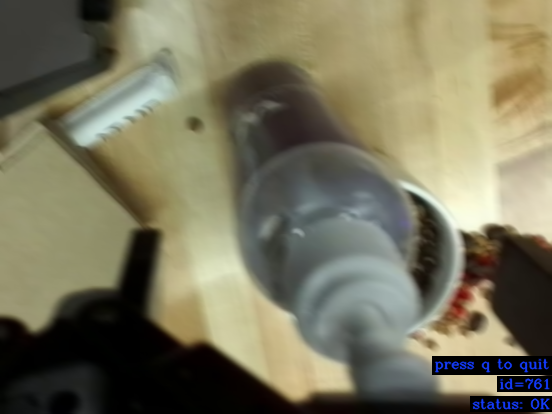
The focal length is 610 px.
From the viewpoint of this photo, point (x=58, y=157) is 26.1 centimeters away.
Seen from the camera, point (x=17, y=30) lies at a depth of 16.6 centimeters.
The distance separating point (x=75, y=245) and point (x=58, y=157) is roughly 4.5 centimeters.
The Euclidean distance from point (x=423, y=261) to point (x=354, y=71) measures 9.4 centimeters.
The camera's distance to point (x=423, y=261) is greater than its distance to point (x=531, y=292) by 13.6 centimeters.
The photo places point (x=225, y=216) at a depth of 31.1 centimeters.
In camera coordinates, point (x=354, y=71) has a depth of 29.0 centimeters.
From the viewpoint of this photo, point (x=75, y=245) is 28.0 centimeters away.
